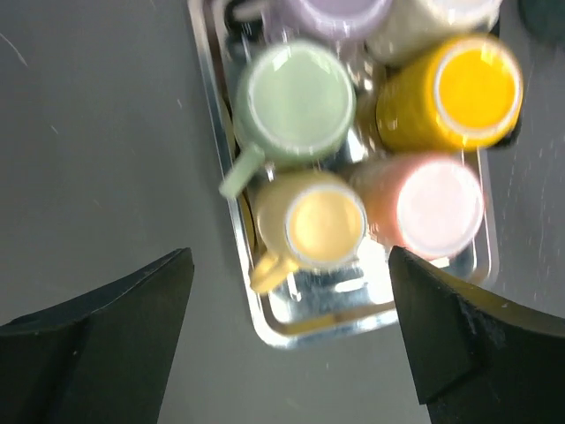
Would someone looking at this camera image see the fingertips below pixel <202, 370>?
No
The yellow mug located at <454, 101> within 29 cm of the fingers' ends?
Yes
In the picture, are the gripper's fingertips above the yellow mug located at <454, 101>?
No
